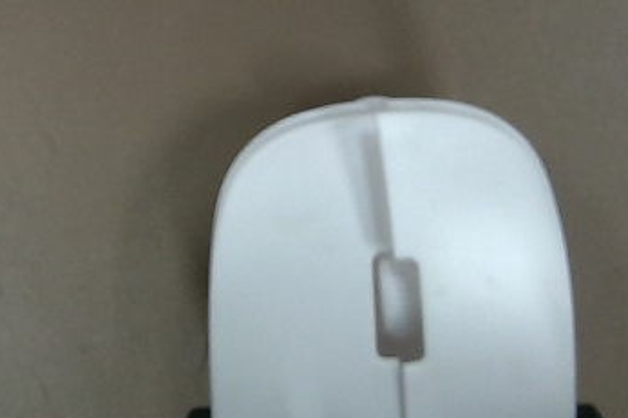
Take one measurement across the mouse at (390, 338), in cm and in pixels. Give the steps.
Actual size: about 5.7 cm
Edges: (210, 338), (572, 338)
Size in the image = 572 - 210 = 362 px
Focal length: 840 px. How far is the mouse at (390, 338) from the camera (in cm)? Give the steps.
Distance = focal length * actual size / size in the image = 840 * 5.7 / 362 = 13.2 cm
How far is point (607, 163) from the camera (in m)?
0.15
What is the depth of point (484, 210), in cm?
13.2
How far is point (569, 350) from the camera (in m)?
0.13
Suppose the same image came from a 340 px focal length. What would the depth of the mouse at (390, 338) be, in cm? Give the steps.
Distance = focal length * actual size / size in the image = 340 * 5.7 / 362 = 5.4 cm
